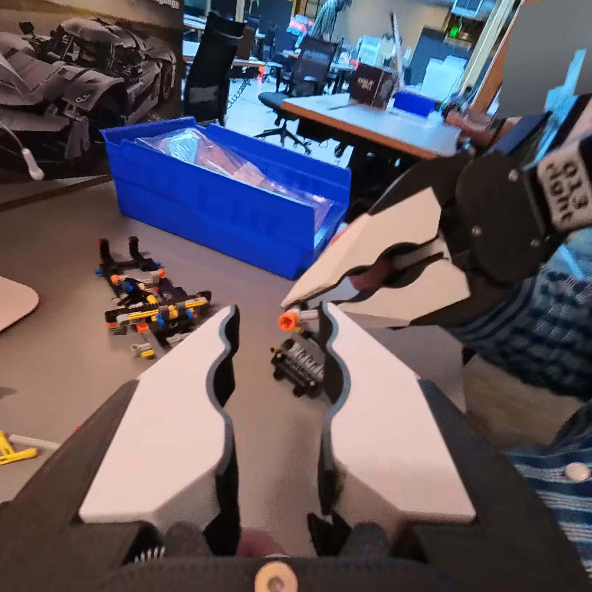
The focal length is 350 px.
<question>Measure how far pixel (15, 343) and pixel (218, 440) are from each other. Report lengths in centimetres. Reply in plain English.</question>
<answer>A straight line from pixel (15, 343) to pixel (218, 440) would be 29.5 centimetres long.</answer>
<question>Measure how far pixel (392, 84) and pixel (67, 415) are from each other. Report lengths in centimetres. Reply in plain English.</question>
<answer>A straight line from pixel (392, 84) to pixel (67, 415) would be 263.5 centimetres long.</answer>
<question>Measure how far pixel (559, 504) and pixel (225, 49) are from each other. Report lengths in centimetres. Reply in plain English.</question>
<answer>A straight line from pixel (559, 504) to pixel (225, 49) would be 262.9 centimetres long.</answer>
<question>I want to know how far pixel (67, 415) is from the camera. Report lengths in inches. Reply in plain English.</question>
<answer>In camera coordinates, pixel (67, 415) has a depth of 9.2 inches.</answer>
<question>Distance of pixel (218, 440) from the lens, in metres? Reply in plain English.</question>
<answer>Looking through the camera, pixel (218, 440) is about 0.071 metres away.</answer>
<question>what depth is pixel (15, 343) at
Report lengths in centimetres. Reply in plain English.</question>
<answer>Pixel (15, 343) is at a depth of 27.3 centimetres.</answer>
